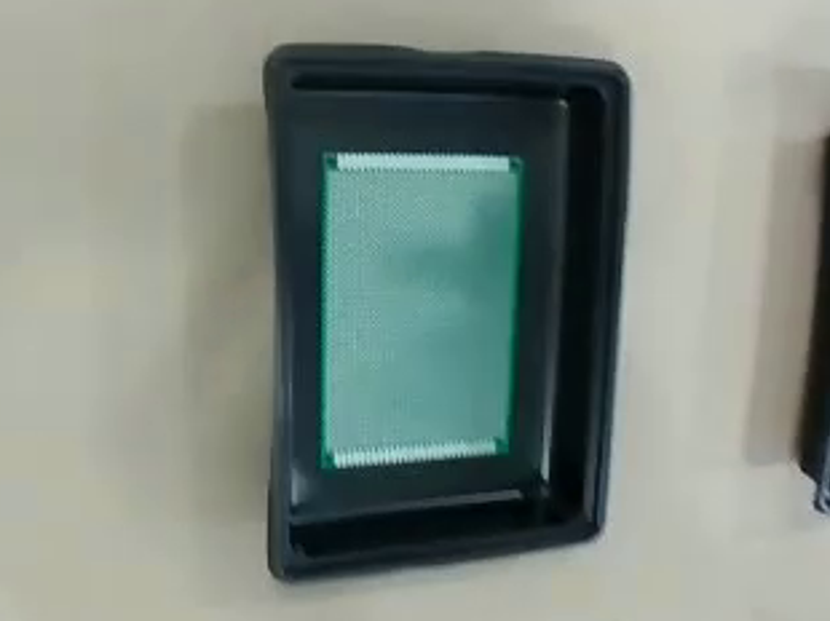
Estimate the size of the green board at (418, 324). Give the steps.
True span ≈ 12.2 cm
Edges: (415, 463), (423, 153)
Span in the image = √((423 - 415)² + (463 - 153)²) = 310 px
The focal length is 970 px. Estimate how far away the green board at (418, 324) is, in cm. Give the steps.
Depth = focal length × true span / span in the image = 970 × 12.2 / 310 = 38.2 cm
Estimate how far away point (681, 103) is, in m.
0.381
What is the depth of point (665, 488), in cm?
42.5
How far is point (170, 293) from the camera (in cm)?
34.3
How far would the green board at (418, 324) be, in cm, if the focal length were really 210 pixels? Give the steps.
Depth = focal length × true span / span in the image = 210 × 12.2 / 310 = 8.3 cm
